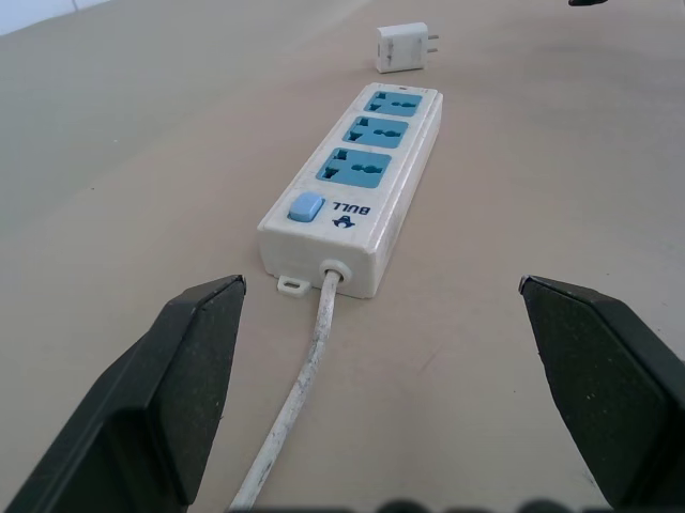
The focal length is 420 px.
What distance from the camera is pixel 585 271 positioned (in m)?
0.196

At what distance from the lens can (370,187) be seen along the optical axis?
197 mm

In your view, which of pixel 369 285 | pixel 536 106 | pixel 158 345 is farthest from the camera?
pixel 536 106

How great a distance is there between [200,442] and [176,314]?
2.3 centimetres

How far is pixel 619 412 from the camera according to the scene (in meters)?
0.068

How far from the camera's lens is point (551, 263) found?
201mm

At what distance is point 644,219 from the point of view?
8.60 inches

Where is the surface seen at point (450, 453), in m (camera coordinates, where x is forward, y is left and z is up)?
(0.139, -0.036, -0.065)

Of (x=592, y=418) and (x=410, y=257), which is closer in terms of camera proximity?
(x=592, y=418)

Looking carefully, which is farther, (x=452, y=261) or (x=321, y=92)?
(x=321, y=92)

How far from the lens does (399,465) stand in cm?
13.7

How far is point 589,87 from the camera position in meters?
0.340

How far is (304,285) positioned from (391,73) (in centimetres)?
26.3

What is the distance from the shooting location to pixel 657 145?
271mm

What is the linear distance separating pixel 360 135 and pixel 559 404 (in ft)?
0.592

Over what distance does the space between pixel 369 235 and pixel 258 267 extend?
64mm

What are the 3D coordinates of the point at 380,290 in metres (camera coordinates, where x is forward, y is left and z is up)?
(0.195, -0.017, -0.015)

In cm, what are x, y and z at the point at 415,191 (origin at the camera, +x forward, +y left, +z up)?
(24.6, -4.3, 3.9)

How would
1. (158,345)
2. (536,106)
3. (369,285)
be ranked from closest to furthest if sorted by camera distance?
(158,345) → (369,285) → (536,106)

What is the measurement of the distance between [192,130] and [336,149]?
13.7 cm

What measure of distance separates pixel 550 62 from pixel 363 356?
34.8 cm

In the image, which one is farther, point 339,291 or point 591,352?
point 339,291

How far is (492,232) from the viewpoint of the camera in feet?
0.720
